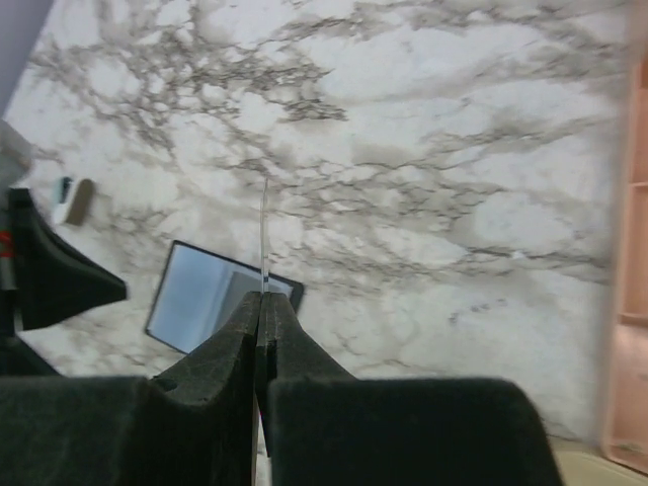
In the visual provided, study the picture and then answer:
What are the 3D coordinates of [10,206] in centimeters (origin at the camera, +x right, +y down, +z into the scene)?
(-21.3, -2.5, 27.9)

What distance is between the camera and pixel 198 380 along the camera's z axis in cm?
7.3

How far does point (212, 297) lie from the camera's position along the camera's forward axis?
426mm

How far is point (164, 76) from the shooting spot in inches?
20.21

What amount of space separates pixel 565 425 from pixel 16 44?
0.844 m

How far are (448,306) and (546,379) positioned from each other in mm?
80

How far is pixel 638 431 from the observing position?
28.9cm

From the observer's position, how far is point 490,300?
33.7 centimetres

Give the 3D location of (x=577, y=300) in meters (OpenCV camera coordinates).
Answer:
(0.174, 0.040, 0.317)

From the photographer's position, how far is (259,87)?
0.455 meters

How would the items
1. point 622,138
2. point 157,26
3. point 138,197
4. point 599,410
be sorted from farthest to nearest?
point 157,26, point 138,197, point 622,138, point 599,410

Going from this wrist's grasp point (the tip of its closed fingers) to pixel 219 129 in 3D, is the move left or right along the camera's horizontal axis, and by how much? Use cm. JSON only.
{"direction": "left", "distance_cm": 9.3}

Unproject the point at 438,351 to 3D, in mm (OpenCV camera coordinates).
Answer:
(87, 83, 343)

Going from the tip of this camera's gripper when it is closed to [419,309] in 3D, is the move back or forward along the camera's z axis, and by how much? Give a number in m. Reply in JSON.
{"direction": "forward", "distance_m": 0.206}

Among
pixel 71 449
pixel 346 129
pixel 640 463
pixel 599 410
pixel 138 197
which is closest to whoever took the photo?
pixel 71 449

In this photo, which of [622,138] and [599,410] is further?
[622,138]

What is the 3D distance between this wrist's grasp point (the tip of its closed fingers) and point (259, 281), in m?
0.260

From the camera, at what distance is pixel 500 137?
1.172ft

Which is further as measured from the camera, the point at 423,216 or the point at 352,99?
the point at 352,99

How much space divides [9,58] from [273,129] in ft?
1.692

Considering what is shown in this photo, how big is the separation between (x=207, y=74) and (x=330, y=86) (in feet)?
0.516

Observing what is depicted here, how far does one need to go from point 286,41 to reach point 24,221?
1.014 ft

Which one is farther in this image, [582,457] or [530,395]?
[530,395]

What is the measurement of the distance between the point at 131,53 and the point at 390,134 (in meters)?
0.373

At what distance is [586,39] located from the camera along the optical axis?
34.8cm

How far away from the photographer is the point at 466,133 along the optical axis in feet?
1.207

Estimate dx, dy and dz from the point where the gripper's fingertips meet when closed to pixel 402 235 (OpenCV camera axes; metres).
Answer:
(0.084, -0.026, 0.222)
